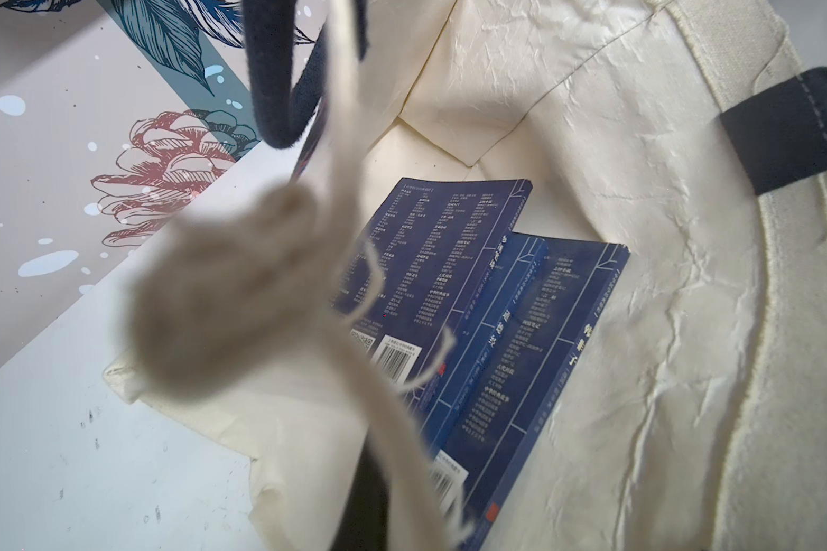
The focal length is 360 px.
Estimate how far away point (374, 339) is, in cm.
24.0
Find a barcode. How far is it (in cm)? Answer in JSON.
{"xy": [395, 354], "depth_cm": 22.4}
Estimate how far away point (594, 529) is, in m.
0.134
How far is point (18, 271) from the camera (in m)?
0.482
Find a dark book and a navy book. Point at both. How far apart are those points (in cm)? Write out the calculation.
Dark book: at (448, 390), depth ≈ 19.5 cm
Navy book: at (508, 409), depth ≈ 17.7 cm
Difference in the image plane ≈ 2.7 cm
Depth difference = 19.5 - 17.7 = 1.8 cm
Distance = sqrt(difference in the image plane^2 + depth difference^2) = sqrt(2.7^2 + 1.8^2) = 3.2 cm
